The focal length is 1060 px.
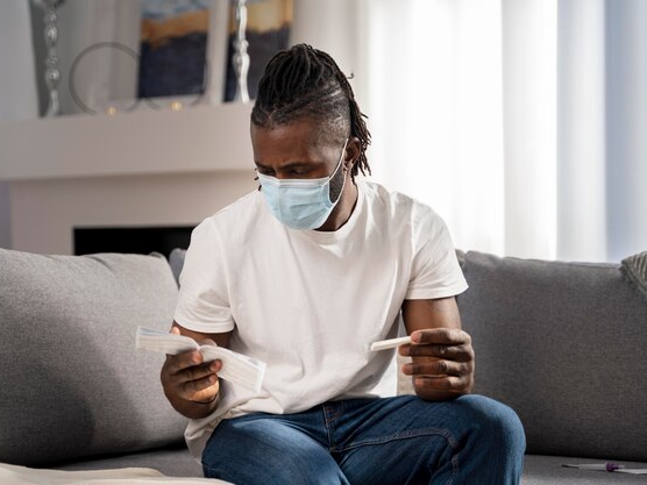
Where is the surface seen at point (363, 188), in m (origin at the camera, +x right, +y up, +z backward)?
(0.07, 0.09, -1.86)

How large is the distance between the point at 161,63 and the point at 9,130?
653 millimetres

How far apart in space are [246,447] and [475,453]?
0.34 meters

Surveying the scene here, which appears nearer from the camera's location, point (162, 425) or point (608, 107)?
point (162, 425)

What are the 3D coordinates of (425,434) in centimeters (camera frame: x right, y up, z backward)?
(16, -29, -162)

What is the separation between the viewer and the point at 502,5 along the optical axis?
10.7 ft

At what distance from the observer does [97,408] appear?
6.45ft

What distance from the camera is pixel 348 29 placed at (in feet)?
11.8

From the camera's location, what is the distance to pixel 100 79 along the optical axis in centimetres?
419

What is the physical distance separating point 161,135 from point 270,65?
211 centimetres

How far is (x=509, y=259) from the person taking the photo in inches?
91.3

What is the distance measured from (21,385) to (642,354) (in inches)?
46.7

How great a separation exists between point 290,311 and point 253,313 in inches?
2.4

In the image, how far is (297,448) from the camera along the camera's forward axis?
5.15ft

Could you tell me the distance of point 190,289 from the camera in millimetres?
1731

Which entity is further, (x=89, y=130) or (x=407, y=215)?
(x=89, y=130)

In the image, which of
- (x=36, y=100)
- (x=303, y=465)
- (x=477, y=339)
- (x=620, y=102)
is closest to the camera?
(x=303, y=465)

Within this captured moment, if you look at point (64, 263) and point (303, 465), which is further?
point (64, 263)

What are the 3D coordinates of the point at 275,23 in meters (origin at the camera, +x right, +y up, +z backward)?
(-0.17, 0.78, -3.76)

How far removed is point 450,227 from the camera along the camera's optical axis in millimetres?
3351

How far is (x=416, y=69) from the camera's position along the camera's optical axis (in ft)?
11.3

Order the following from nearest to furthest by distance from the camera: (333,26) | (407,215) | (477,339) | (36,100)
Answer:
1. (407,215)
2. (477,339)
3. (333,26)
4. (36,100)

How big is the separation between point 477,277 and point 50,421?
3.08ft
